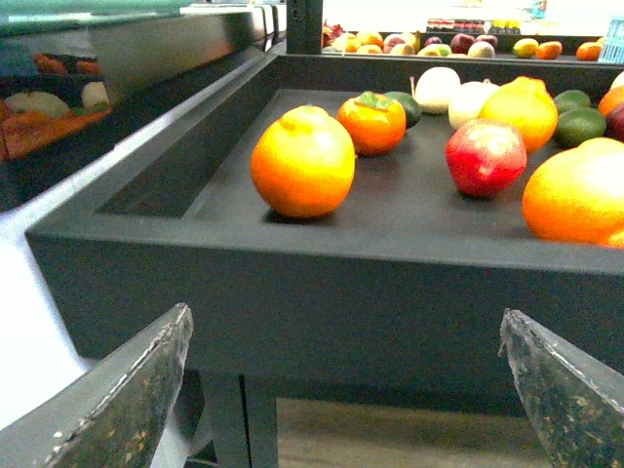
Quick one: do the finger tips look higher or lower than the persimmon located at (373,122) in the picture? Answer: Lower.
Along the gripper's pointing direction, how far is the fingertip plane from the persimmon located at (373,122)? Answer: 15.0 in.
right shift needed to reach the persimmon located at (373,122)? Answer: Yes.
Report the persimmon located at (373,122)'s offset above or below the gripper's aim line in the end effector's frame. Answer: Down 1.6 in.
